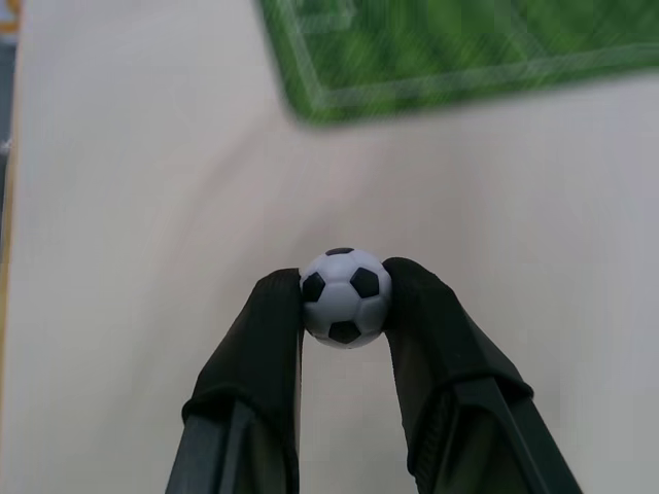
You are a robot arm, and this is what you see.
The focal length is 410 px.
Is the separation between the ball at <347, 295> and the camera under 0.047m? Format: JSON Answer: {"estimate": false}
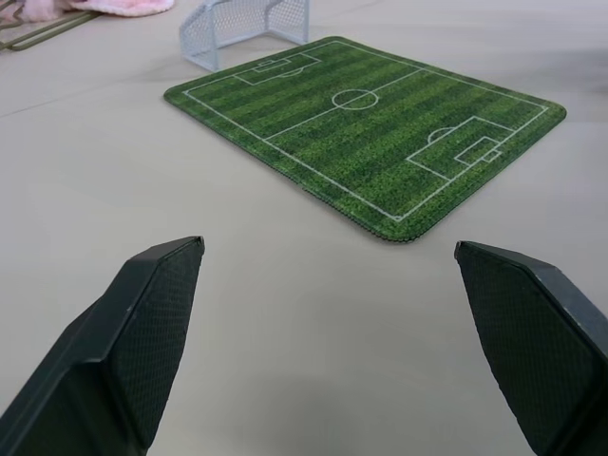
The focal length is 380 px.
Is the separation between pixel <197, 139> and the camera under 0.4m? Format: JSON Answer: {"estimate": true}
